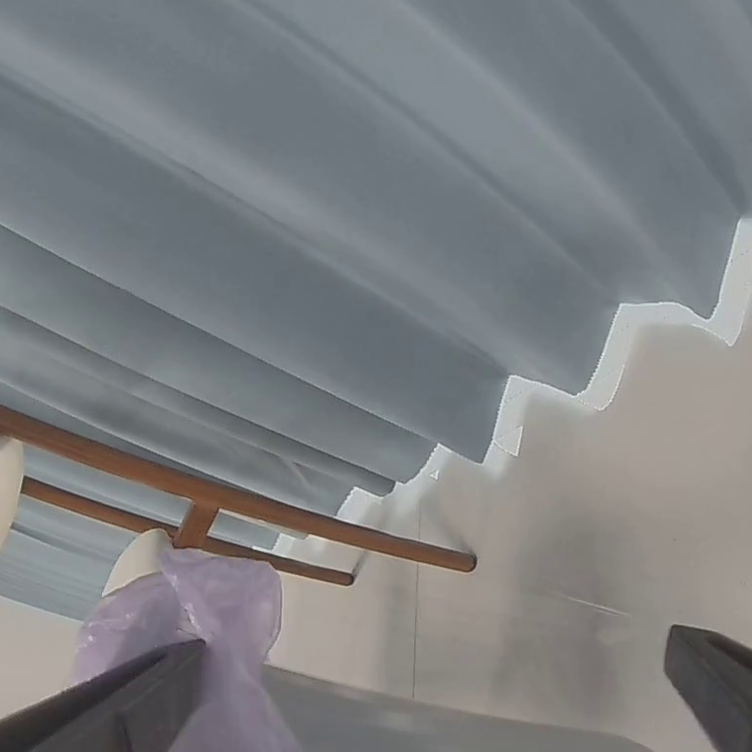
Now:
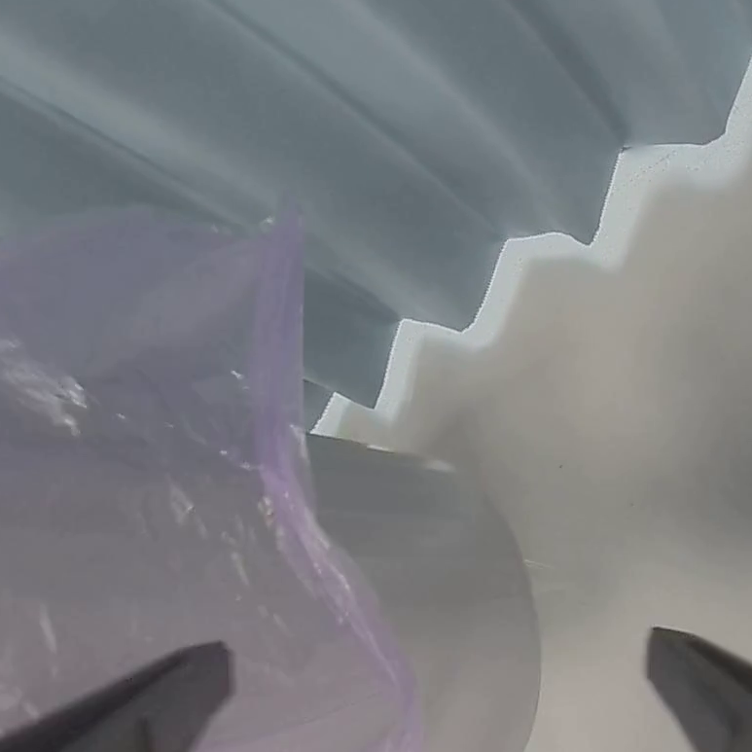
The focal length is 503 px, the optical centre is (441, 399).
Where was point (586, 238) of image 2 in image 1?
[704, 312]
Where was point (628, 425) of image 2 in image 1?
[743, 505]
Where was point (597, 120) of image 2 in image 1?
[721, 195]
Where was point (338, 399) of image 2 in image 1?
[441, 450]
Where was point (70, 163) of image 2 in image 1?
[200, 222]
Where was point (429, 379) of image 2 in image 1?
[540, 439]
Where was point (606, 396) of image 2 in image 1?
[721, 473]
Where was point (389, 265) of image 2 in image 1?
[510, 331]
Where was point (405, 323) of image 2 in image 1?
[514, 379]
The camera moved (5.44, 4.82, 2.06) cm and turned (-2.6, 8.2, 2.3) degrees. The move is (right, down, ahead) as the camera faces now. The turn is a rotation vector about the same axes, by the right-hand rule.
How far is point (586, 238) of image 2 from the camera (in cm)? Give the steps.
Same point in image 1: (704, 312)
Lens distortion: too large to triangulate
Depth ≈ 56.5 cm
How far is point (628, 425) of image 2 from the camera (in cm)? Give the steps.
Same point in image 1: (743, 505)
Lens distortion: too large to triangulate
Depth ≈ 47.5 cm
